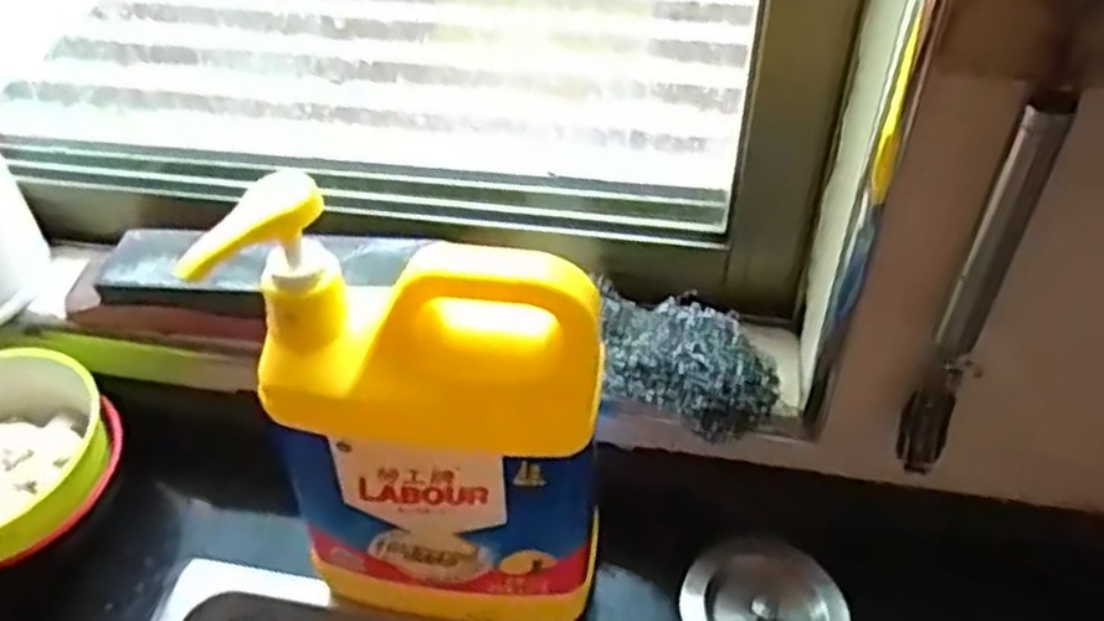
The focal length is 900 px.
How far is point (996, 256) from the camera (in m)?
0.35
